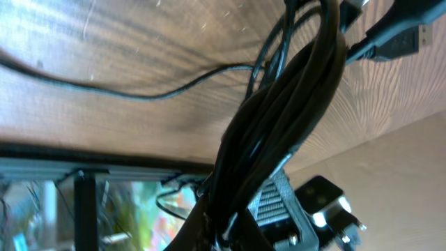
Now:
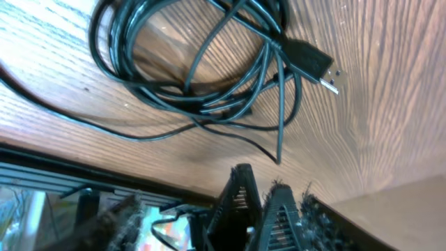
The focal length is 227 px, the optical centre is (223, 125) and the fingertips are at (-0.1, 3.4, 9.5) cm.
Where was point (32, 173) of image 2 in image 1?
[13, 164]
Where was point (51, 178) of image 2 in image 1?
[36, 166]
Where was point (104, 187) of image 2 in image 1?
[96, 169]
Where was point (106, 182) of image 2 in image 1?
[97, 163]
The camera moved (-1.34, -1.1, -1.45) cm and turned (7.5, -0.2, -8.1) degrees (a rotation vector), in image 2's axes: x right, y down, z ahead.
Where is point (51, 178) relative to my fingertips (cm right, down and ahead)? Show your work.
In image 1: (36, 166)
Lens distortion: small
With the camera's turn undone = (36, 166) rotated by (-7.5, 0.2, 8.1) degrees = (27, 170)
Shift in x = 27 − 51 = -24 px
Pixels from centre = 27 − 223 = -196 px
Depth = (focal length × move right − pixels from centre × move ahead) / shift = (227 × (-1.34) − (-196) × (-1.45)) / (-24) = (-304.18 − 284.2) / (-24) = -588.38 / (-24) = 24.5 cm
Right of the camera ≈ -18.9 cm
Down from the camera ≈ 5.7 cm
From the fingertips = (right, down, depth) − fingertips = (-18.9, 5.7, 24.5) − (-0.1, 3.4, 9.5) = (-18.8, 2.3, 15.0) cm
Between the fingers? no
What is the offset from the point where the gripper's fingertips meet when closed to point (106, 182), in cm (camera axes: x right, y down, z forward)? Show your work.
In image 1: (97, 163)
Lens distortion: small
With the camera's turn undone = (97, 163) rotated by (-7.5, 0.2, 8.1) degrees = (88, 175)
Shift in x = 88 − 106 = -18 px
Pixels from centre = 88 − 223 = -135 px
Depth = (focal length × move right − pixels from centre × move ahead) / shift = (227 × (-1.34) − (-135) × (-1.45)) / (-18) = (-304.18 − 195.75) / (-18) = -499.93 / (-18) = 27.8 cm
Right of the camera ≈ -14.5 cm
Down from the camera ≈ 7.0 cm
From the fingertips = (right, down, depth) − fingertips = (-14.5, 7.0, 27.8) − (-0.1, 3.4, 9.5) = (-14.4, 3.6, 18.3) cm
Between the fingers? no
